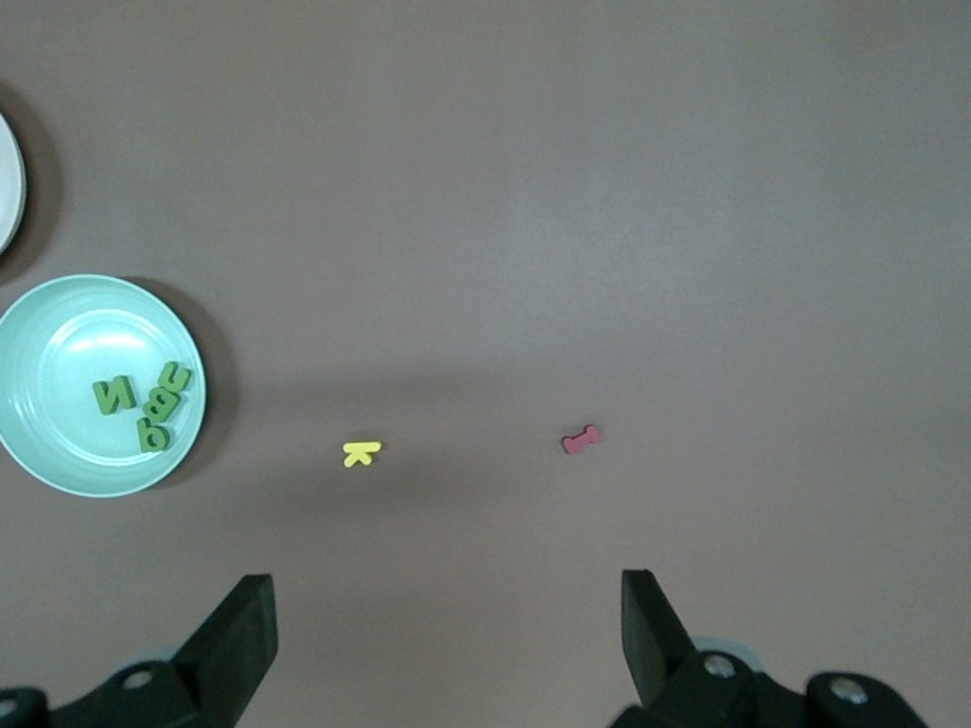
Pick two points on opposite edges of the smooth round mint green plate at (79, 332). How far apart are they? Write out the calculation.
Physical span ≈ 19.6 cm
Edges: (103, 276), (103, 496)
Span in the image = 496 - 276 = 220 px
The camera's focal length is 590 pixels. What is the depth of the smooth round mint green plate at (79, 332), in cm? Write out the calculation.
Distance from the camera = focal length * physical span / span in the image = 590 * 19.6 / 220 = 52.6 cm
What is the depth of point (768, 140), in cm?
50.4
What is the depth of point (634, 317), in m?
0.521
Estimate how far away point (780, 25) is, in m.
0.495
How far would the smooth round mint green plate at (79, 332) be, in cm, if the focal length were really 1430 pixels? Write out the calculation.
Distance from the camera = focal length * physical span / span in the image = 1430 * 19.6 / 220 = 127.4 cm
